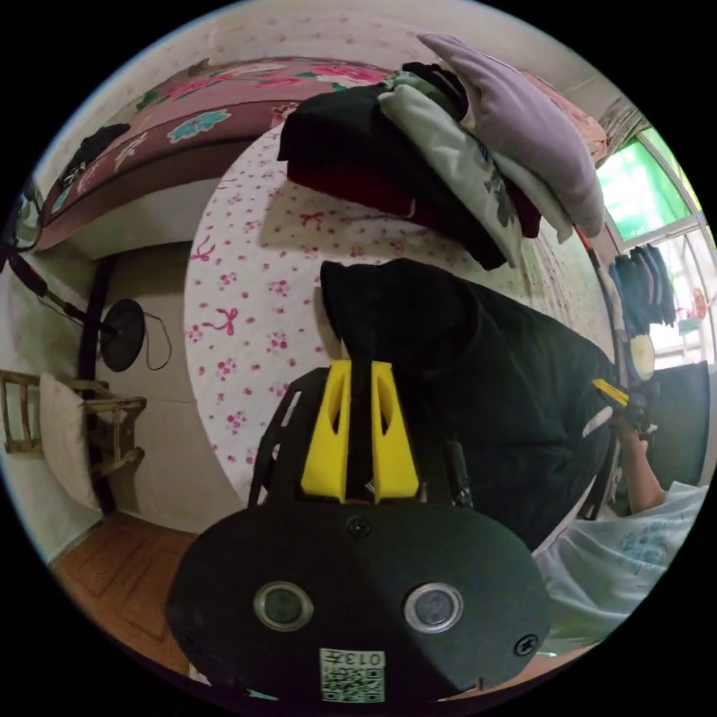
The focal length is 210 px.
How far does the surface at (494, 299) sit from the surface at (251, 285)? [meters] They're about 0.293 meters apart.
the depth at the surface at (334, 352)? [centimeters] It's roughly 18.9 centimeters from the lens.
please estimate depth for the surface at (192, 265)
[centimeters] Roughly 15.7 centimeters.
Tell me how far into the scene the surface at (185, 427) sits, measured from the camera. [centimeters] Looks like 75.1 centimeters.
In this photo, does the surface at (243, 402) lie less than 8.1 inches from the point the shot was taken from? yes
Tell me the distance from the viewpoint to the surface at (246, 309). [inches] That's 6.7 inches.
